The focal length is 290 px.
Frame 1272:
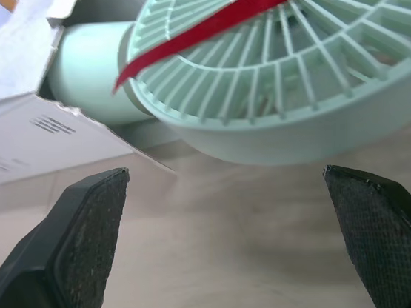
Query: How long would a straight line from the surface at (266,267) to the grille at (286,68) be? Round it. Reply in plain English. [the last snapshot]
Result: As the crow flies, the surface at (266,267) to the grille at (286,68) is 9 cm.
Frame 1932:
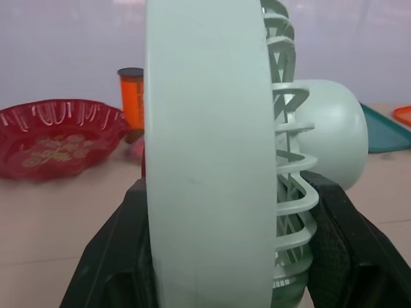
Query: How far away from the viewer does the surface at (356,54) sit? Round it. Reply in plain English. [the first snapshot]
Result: The surface at (356,54) sits 7 cm from the camera.
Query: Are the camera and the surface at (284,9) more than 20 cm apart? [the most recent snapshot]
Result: No
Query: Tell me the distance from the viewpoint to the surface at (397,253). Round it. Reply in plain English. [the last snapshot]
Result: The surface at (397,253) has a depth from the camera of 6 cm.
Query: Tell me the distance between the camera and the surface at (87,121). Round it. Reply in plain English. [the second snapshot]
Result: The camera's distance to the surface at (87,121) comes out to 52 cm.
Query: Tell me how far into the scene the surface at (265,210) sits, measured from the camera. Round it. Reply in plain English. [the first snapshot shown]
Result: The camera sees the surface at (265,210) at a depth of 14 cm.
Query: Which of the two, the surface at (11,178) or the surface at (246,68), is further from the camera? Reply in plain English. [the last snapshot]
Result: Between the surface at (11,178) and the surface at (246,68), the greater distance from the camera belongs to the surface at (11,178).
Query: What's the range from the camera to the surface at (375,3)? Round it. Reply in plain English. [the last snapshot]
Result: The surface at (375,3) sits 72 cm from the camera.
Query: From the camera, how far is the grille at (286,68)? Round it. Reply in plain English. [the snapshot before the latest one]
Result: The photo places the grille at (286,68) at a depth of 8 cm.
